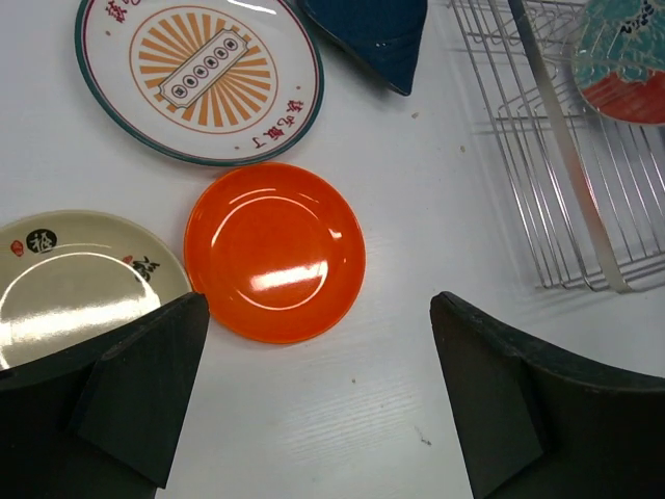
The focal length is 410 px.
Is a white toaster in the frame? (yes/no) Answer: No.
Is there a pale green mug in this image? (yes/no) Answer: No.
Estimate depth: the surface at (314, 138). Reply in plain English. Answer: The estimated depth of the surface at (314, 138) from the camera is 15.0in.
am i right that the orange plate is further from camera than the surface at (166, 456)
(yes/no) Answer: Yes.
Give the pixel coordinates of a sunburst plate. Answer: (197, 78)
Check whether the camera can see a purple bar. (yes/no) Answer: No.
